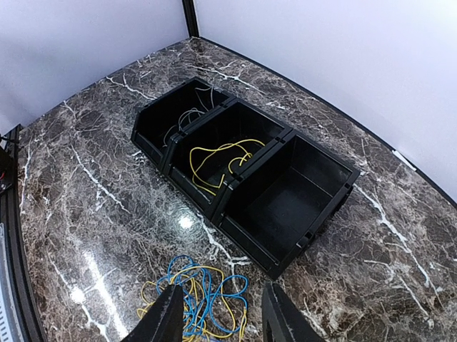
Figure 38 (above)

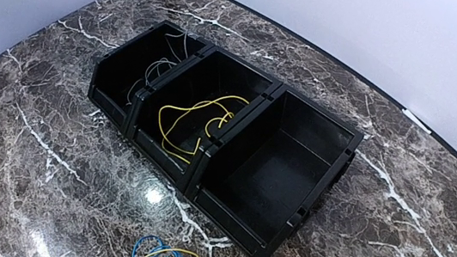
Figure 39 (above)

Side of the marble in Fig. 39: left.
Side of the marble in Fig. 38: left.
